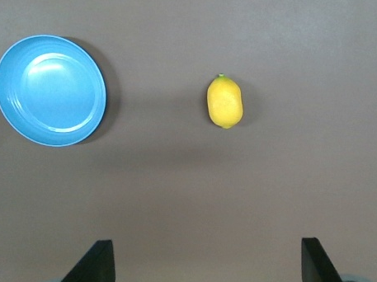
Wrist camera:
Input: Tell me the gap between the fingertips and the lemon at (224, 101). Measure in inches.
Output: 15 inches
